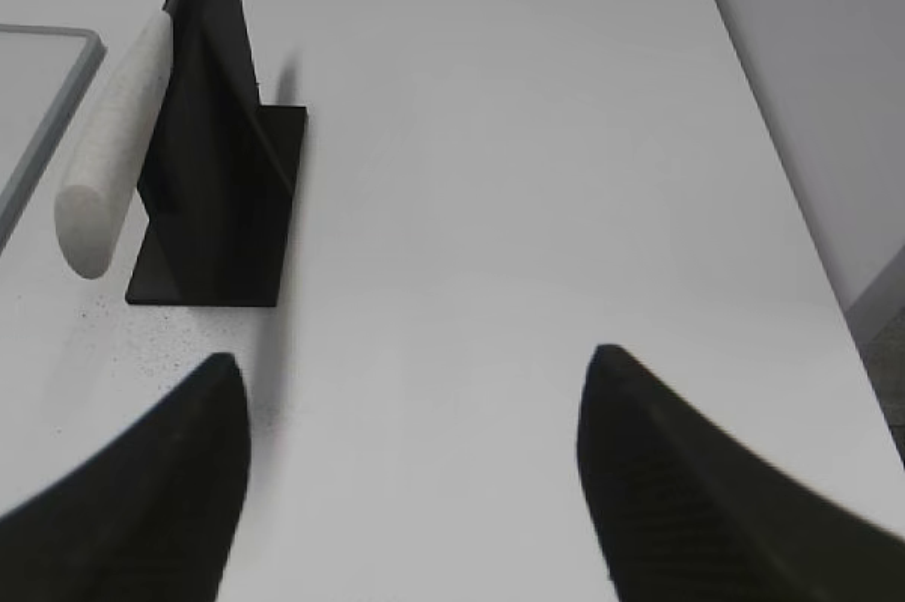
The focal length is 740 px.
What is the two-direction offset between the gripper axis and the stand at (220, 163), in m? 0.097 m left; 0.042 m down
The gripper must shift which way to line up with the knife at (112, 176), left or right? left
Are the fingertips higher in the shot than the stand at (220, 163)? no
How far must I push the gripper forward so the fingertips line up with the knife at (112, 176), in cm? 14.3 cm
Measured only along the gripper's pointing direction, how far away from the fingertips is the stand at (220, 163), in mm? 270 mm
